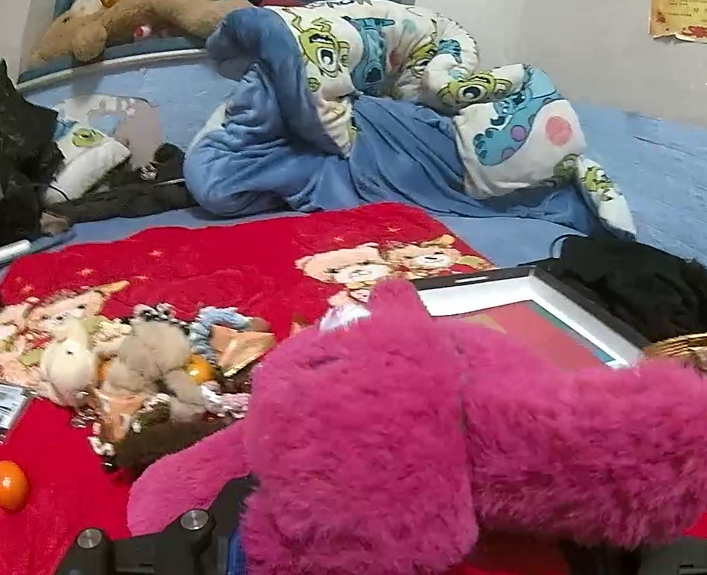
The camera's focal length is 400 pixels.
1. what depth is the spot at pixel (183, 130) at
(in meters)
I'd estimate 1.194 metres.
2. Determine the distance from the spot at pixel (651, 69) to the spot at pixel (101, 161). (in meters)
Around 1.653 metres.
3. What depth does the camera see the spot at pixel (516, 178) at? (in meters)
That's 0.924 metres.
4. Work out how far the spot at pixel (462, 443) is from the camera's viewpoint. (in meters)
That's 0.060 metres.
